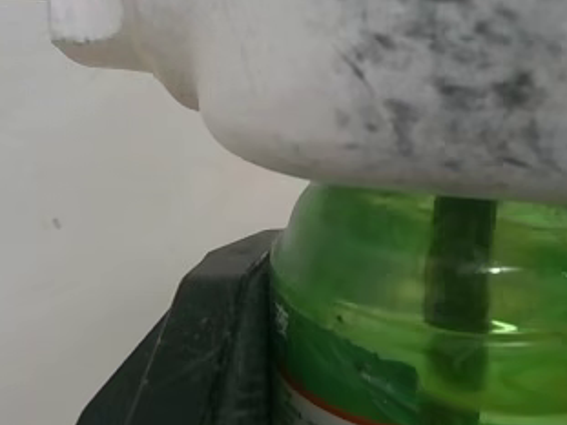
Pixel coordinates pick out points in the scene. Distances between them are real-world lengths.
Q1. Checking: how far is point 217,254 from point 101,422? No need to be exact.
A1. 1 in

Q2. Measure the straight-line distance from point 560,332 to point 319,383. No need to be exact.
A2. 1 in

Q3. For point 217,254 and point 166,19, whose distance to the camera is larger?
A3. Point 217,254

